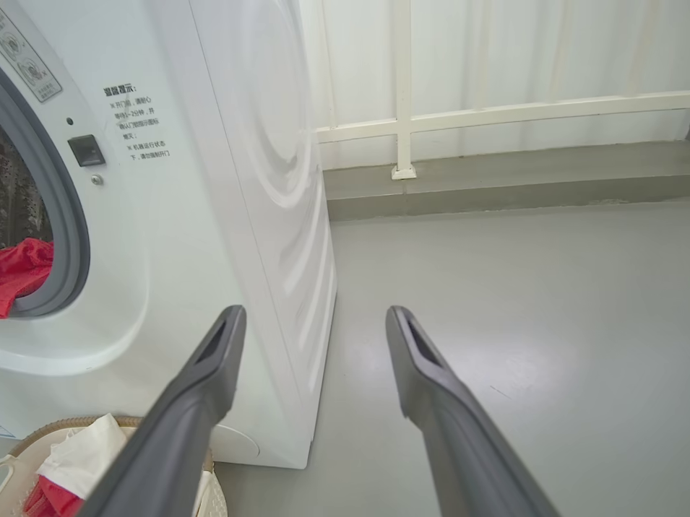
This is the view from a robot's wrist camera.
**Quick one: depth of pixel x=91, y=155? (in cm)**
24.1 cm

**Report the depth value at pixel x=557, y=299. (in cm)**
71.8 cm

**what is distance between pixel x=629, y=98 and pixel x=91, y=155
(in cm)**
122.9 cm

**Depth estimate for pixel x=306, y=299, please. (in cm)**
50.6 cm

**Quick one: pixel x=629, y=98 or pixel x=558, y=136, which is farther out from the camera?**
Pixel x=558, y=136

**distance camera pixel x=528, y=54
(in cm)**
97.8 cm

**How far does pixel x=121, y=133 lie from the point of view of this shot? (in cm)**
21.3 cm

